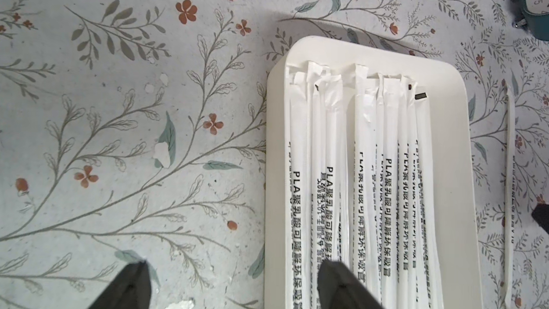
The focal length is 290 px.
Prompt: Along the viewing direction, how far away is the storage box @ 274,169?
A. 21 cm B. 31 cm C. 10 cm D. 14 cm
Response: A.

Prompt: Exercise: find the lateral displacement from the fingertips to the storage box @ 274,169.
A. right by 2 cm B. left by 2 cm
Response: A.

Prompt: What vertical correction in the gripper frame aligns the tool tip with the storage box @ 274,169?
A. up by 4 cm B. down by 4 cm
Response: B.

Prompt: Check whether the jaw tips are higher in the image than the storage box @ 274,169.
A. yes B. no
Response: B.

